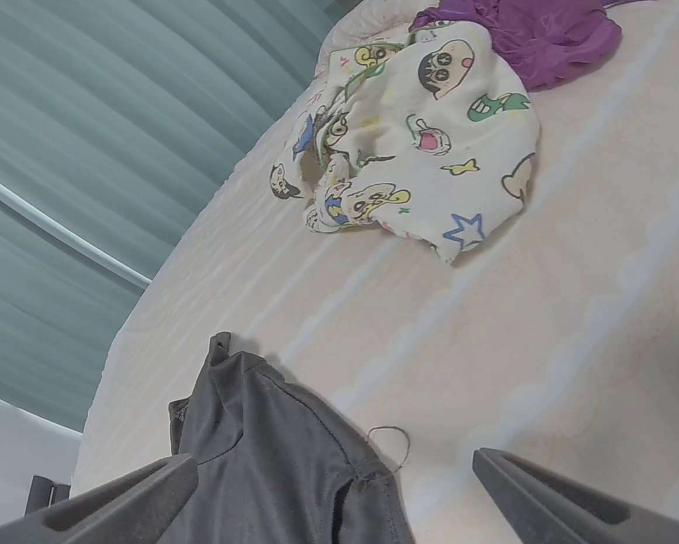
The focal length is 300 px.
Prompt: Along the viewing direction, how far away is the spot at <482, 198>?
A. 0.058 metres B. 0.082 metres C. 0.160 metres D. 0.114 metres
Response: C

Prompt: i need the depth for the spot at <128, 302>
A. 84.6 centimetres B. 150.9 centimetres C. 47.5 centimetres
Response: B

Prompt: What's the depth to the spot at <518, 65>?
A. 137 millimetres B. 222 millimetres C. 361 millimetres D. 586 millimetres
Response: B

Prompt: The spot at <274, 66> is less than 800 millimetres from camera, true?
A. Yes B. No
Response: B

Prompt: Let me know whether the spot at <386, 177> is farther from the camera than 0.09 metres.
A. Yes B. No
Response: A

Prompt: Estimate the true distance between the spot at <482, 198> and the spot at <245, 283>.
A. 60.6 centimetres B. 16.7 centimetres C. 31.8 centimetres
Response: C

